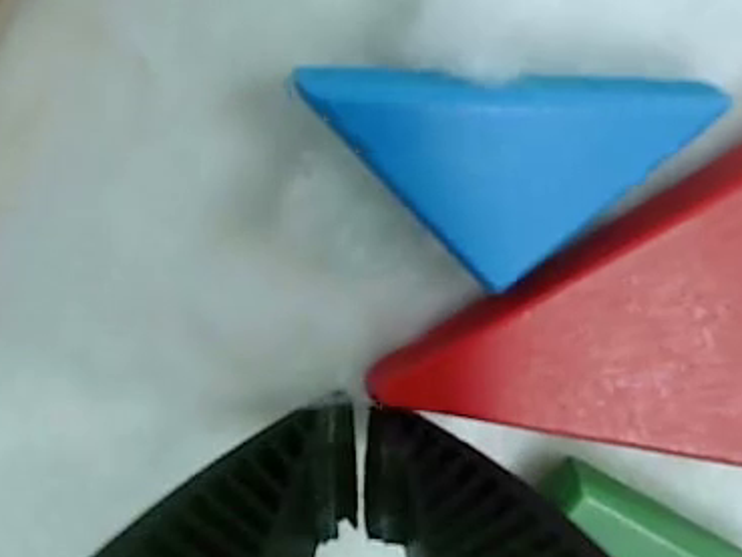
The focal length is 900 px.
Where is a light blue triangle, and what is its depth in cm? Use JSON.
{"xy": [511, 155], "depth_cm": 10.0}
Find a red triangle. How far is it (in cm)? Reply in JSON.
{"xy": [732, 314], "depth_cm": 11.0}
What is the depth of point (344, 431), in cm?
11.9
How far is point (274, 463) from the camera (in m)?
0.112
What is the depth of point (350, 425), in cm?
12.0
